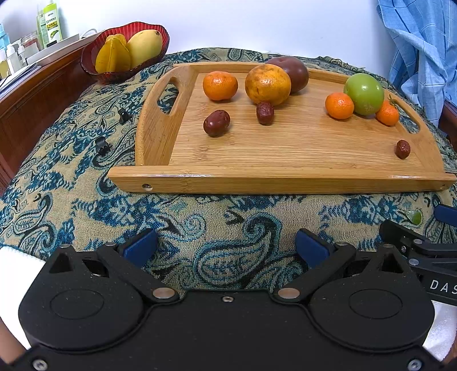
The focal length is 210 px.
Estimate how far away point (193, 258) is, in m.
0.138
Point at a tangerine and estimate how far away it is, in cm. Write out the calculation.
Pixel: (220, 86)
Edge pixels: (202, 86), (238, 86)
Size in the image = 238 - 202 = 36 px
Actual size ≈ 4.2 cm
Depth = focal length × actual size / size in the image = 210 × 4.2 / 36 = 24.5 cm
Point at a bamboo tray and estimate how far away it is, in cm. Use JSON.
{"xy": [286, 183], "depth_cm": 15.2}
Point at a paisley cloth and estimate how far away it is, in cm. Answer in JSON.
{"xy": [200, 228], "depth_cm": 15.0}
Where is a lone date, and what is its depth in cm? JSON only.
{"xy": [403, 148], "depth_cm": 18.0}
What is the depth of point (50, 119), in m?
0.326
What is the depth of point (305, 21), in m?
0.492
